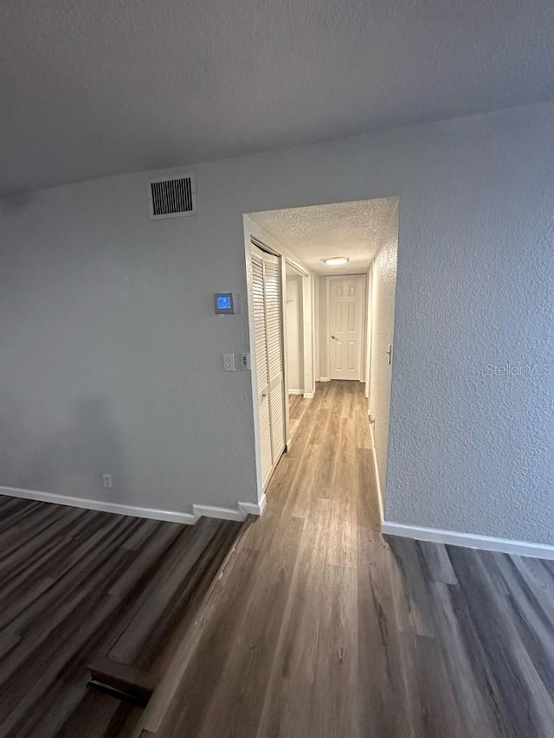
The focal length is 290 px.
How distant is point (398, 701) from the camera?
103 cm

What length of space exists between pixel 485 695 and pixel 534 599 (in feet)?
1.95

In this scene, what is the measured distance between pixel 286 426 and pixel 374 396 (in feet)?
3.27

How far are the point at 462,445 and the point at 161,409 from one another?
1915 millimetres

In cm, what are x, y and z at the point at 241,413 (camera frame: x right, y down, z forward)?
(-23, 30, 192)

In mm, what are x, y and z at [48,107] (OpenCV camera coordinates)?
(-945, -1079, 1193)

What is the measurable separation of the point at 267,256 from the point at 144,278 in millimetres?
968

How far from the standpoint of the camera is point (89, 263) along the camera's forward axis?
1.98 metres

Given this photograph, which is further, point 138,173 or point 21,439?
point 21,439

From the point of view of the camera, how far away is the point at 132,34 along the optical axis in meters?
0.89

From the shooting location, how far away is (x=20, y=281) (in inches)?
84.4

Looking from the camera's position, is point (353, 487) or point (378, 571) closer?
point (378, 571)

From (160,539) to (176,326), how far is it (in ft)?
4.97

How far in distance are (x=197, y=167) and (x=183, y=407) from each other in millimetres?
1489

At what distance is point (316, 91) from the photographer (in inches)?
45.3

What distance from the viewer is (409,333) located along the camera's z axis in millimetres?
1579

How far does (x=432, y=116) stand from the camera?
1.33 m

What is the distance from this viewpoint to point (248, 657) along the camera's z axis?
46.2 inches

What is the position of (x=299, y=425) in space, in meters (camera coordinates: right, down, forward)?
(0.28, 0.71, 3.66)

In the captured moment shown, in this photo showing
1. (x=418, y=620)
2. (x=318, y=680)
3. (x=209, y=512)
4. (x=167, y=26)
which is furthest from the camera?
(x=209, y=512)

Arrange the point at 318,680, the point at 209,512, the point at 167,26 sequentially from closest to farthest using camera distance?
1. the point at 167,26
2. the point at 318,680
3. the point at 209,512

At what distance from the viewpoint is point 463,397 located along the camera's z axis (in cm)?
157
